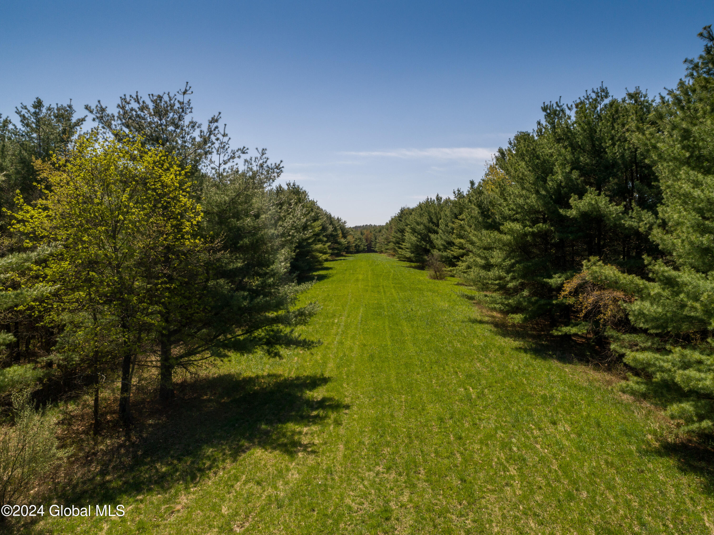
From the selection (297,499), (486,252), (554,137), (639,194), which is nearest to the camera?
(297,499)

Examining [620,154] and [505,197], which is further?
[505,197]

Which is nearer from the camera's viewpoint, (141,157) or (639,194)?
(141,157)

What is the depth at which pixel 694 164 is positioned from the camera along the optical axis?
7824mm

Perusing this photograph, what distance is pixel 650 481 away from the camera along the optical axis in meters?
6.61

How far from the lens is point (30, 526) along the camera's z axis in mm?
5746

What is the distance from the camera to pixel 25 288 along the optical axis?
19.0ft

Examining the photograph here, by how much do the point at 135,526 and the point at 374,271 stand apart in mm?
39985

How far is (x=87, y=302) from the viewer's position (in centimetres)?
777

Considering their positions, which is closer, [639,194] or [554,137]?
[639,194]

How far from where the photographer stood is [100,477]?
715 cm

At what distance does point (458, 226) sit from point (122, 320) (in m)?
28.7

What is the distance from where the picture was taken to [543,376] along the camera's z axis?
1182cm

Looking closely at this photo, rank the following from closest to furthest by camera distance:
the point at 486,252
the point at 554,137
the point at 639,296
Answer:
the point at 639,296
the point at 554,137
the point at 486,252

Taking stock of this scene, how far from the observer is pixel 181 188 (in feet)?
31.2

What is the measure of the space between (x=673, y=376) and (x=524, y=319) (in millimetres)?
8244

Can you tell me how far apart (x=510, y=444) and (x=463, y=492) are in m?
2.32

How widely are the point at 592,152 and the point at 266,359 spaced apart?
1741cm

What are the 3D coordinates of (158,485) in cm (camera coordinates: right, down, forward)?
(-455, 499, 693)

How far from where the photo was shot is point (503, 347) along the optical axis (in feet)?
49.6

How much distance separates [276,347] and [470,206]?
17.4 m

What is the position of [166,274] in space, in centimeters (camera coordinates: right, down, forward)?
(-575, 21, 915)

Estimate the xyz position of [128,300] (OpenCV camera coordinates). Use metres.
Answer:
(-5.82, 0.83, 7.72)
